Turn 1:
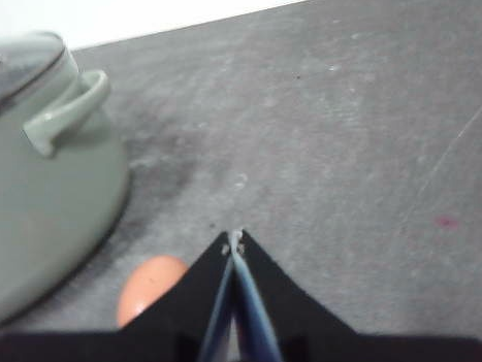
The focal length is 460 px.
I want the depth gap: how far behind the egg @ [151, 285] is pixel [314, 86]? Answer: about 22.1 cm
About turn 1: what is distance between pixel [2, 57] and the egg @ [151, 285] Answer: about 27.0 cm
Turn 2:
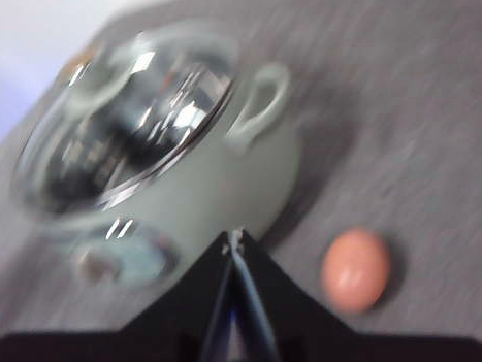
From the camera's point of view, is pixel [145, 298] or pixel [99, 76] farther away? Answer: pixel [145, 298]
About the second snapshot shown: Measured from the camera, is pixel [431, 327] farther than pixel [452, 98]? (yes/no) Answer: no
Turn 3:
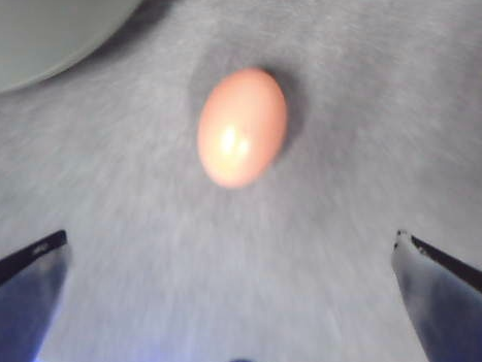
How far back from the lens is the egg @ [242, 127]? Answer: about 22.1 cm
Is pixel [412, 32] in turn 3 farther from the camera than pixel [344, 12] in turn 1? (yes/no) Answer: no
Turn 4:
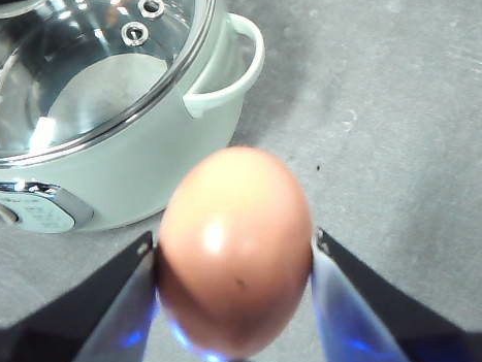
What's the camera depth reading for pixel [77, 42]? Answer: about 43.1 cm
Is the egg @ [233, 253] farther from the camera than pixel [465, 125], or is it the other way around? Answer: pixel [465, 125]
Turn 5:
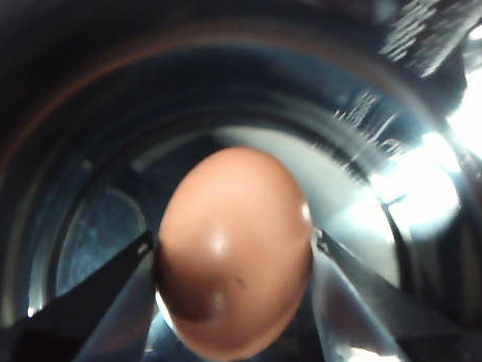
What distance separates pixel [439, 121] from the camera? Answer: about 15.5 cm
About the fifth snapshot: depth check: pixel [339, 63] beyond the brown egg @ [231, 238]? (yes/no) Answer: yes
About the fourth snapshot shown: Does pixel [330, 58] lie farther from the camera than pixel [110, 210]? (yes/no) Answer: yes
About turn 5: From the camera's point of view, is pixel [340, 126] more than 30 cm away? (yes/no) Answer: no
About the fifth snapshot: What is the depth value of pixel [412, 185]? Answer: about 17.7 cm
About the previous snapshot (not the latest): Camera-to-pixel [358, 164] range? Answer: about 38.1 cm
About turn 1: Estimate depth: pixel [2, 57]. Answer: about 40.3 cm
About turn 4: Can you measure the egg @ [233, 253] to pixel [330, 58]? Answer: about 35.5 cm
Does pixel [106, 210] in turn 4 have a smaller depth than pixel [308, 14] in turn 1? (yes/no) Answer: yes
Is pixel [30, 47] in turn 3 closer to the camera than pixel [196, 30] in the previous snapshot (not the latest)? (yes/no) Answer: yes
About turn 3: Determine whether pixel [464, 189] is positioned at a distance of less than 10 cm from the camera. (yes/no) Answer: no
